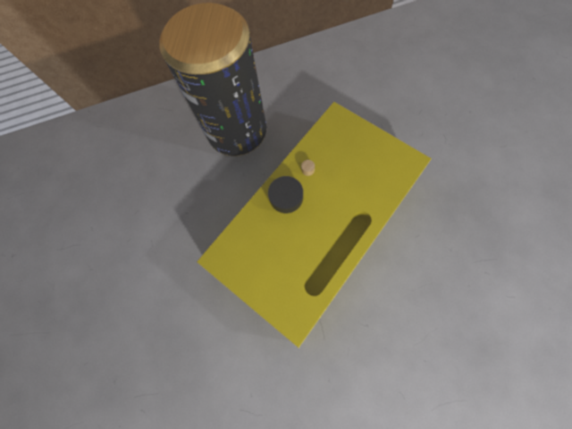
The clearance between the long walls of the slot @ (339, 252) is 1.5 cm.
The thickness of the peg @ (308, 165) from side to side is 1.1 cm.
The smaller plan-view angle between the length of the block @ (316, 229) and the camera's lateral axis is 52°.
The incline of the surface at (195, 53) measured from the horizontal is 0°.
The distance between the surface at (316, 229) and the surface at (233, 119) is 11.9 cm.
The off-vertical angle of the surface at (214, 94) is 0°.
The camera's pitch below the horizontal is 71°.
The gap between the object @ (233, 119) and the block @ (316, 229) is 4.5 cm.
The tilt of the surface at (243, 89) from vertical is 0°.
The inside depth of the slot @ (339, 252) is 1.8 cm.
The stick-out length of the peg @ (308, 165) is 0.7 cm.
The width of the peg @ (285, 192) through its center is 3.0 cm.
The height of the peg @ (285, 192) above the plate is 1.2 cm.
